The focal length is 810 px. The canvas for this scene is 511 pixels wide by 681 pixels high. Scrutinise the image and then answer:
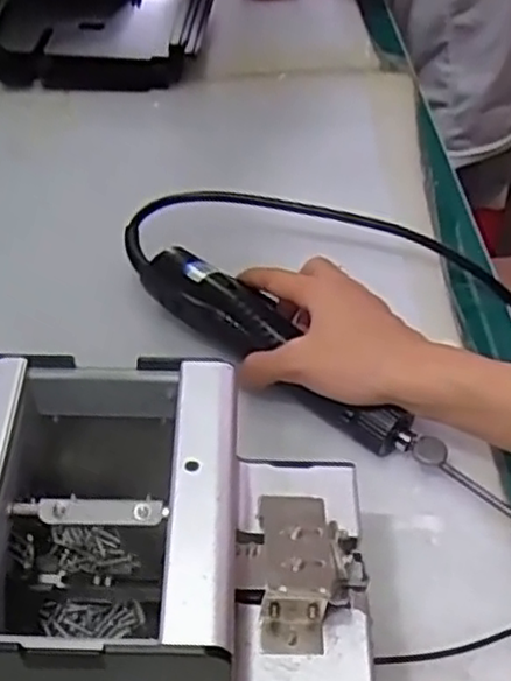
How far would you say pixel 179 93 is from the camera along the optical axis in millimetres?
737

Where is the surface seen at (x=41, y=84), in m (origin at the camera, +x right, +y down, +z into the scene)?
(-0.190, -0.223, 0.752)

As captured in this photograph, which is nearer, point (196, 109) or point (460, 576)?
point (460, 576)

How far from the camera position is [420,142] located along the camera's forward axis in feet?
2.282

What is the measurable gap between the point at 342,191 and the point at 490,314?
0.535 ft

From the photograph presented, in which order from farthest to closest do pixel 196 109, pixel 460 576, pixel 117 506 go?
pixel 196 109, pixel 460 576, pixel 117 506

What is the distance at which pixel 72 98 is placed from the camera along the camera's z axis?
744 millimetres

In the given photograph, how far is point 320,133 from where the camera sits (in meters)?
0.678

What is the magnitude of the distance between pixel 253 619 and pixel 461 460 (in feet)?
0.659

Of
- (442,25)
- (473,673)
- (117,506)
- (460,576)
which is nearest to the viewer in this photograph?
(117,506)

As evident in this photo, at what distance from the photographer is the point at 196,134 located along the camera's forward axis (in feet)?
2.281

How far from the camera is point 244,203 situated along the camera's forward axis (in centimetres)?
58.8

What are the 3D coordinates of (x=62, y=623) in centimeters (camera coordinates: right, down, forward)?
(-8.5, 12.4, 33.9)

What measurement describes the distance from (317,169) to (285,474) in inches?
14.39

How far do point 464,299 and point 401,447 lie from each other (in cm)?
16.7

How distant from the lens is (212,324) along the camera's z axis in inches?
20.41

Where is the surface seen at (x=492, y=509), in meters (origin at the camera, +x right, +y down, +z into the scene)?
(0.127, 0.091, 0.433)

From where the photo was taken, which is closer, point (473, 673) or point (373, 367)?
point (473, 673)

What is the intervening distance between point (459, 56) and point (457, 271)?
42.7 cm

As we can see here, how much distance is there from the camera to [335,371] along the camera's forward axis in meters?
0.443

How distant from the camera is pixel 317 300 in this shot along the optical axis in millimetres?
475

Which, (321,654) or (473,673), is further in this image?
(473,673)

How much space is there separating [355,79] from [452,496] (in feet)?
1.429
